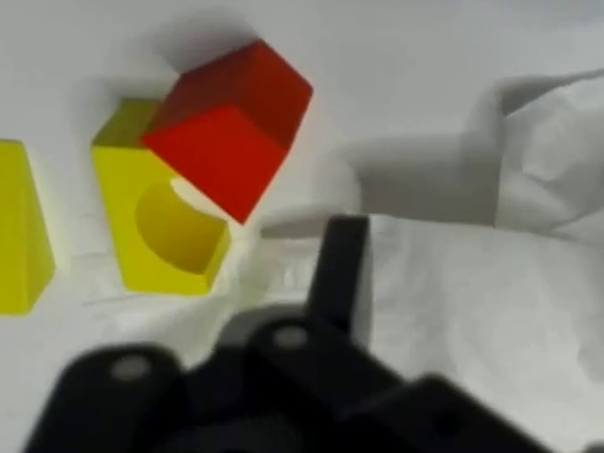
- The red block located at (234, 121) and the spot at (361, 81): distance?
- Somewhere around 4.9 centimetres.
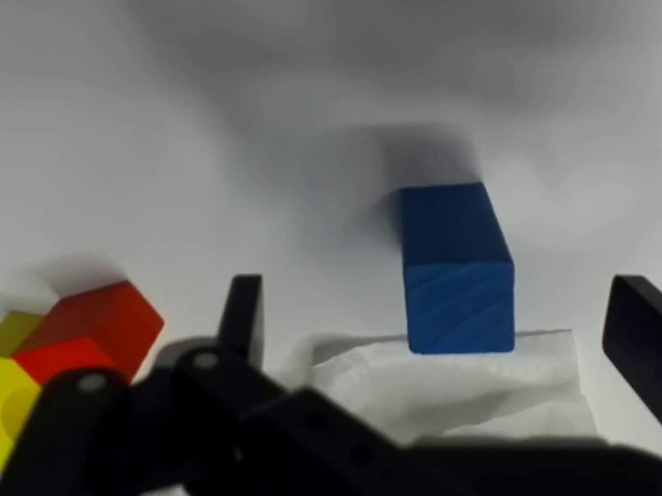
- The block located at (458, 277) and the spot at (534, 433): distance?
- Somewhere around 9.9 centimetres.
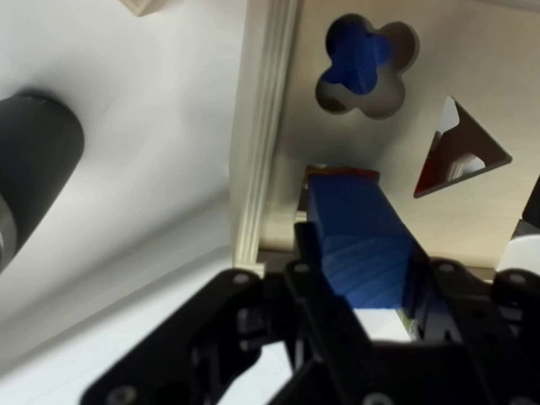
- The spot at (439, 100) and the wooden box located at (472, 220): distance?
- Somewhere around 7.1 centimetres.
